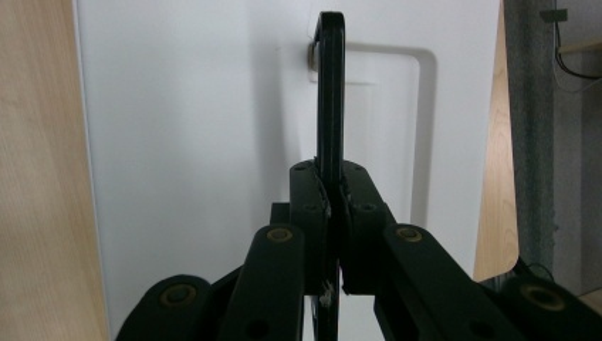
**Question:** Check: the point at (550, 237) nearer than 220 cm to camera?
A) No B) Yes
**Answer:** B) Yes

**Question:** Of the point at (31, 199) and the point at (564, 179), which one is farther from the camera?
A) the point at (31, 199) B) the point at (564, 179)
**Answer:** B) the point at (564, 179)

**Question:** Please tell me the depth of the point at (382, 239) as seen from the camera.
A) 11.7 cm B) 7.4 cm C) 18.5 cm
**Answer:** B) 7.4 cm

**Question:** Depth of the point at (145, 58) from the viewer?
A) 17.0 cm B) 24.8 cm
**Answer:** A) 17.0 cm

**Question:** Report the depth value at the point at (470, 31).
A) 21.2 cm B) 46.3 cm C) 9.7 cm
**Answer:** A) 21.2 cm

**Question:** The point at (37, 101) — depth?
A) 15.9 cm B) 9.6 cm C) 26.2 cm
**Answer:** C) 26.2 cm

